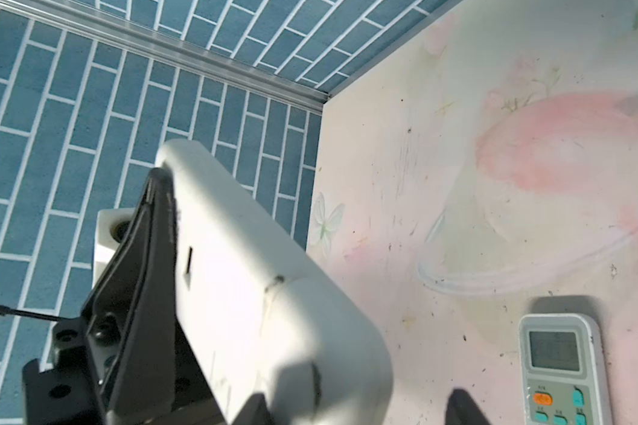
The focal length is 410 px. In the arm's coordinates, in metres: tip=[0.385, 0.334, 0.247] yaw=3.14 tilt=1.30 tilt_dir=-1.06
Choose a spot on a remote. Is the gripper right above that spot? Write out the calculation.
Remote: at (564, 415)
Going straight down, the gripper lands at: (347, 412)
Error right in the picture ~ -0.096 m, ignoring height (the point only appears right of the landing spot because of the viewpoint)
Error up in the picture ~ 0.004 m
Picture right, in the arm's axes = (cos(yaw), sin(yaw)) = (cos(3.14), sin(3.14)) = (-1.000, 0.002)
Picture up, in the arm's axes = (-sin(yaw), cos(yaw)) = (-0.002, -1.000)
Move = error right * picture right + error up * picture up = -0.096 * (-1.000, 0.002) + 0.004 * (-0.002, -1.000) = (0.096, -0.004) m
Goal = tip + move = (0.385, 0.334) + (0.096, -0.004) = (0.481, 0.330) m
Distance to move = sqrt(0.096**2 + (-0.004)**2) = 0.096 m
Lined up (within 0.02 m)? 0.096 >= 0.02, so no
